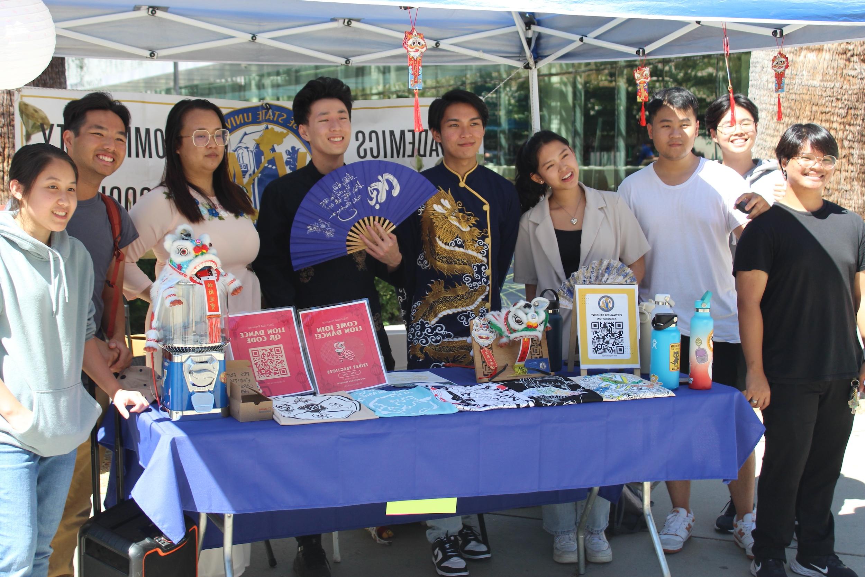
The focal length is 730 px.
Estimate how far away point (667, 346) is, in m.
2.488
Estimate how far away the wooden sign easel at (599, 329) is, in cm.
261.1
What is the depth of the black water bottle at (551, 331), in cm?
268.6
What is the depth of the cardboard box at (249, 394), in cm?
216.2
